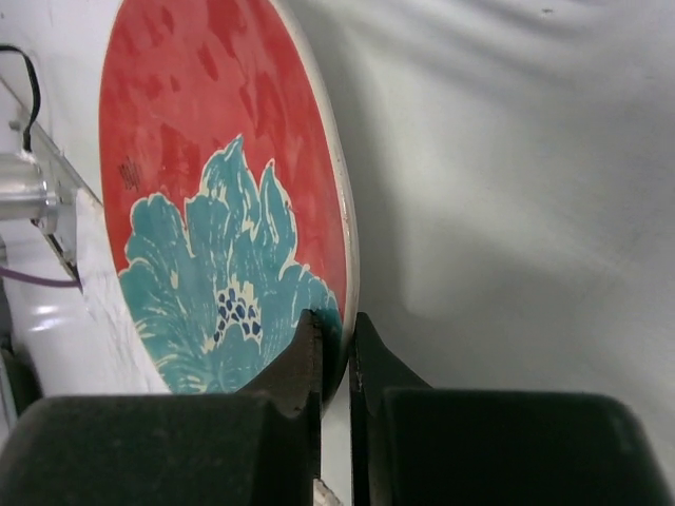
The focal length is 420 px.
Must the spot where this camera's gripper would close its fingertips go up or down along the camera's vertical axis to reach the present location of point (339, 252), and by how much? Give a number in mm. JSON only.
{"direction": "up", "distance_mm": 24}

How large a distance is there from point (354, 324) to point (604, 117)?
0.253 feet

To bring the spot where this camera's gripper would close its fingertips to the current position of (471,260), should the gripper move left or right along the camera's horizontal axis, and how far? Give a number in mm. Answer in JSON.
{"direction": "right", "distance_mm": 36}

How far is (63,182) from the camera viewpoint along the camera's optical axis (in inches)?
15.17

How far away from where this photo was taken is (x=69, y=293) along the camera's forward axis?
44.1cm

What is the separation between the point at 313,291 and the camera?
139 mm

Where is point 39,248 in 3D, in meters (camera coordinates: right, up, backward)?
(-0.366, 0.009, -0.495)

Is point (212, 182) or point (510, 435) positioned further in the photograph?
point (212, 182)

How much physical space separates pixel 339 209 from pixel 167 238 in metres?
0.147

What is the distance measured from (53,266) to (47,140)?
0.143m

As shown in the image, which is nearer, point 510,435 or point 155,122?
point 510,435

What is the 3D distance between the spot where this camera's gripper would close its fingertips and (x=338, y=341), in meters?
0.029

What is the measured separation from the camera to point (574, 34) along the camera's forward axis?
84 mm

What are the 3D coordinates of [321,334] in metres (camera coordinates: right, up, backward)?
(-0.006, -0.023, -0.119)

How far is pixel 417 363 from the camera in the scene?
0.423 ft

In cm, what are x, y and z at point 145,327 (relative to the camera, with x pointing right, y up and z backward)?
(-12.0, -4.3, -25.0)

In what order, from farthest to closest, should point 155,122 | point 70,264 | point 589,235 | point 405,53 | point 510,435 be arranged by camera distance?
1. point 70,264
2. point 155,122
3. point 405,53
4. point 589,235
5. point 510,435

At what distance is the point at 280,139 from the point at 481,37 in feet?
0.238

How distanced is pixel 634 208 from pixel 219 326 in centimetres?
17.3

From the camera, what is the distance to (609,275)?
88mm

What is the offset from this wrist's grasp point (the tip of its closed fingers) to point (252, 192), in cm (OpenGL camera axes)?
(-3.4, 4.8, -1.5)

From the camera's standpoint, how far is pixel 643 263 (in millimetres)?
83

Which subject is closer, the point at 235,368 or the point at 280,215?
the point at 280,215

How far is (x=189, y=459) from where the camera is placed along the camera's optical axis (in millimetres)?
31

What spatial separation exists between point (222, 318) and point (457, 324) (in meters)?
0.122

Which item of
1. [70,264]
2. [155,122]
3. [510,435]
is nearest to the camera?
[510,435]

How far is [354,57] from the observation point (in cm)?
12.5
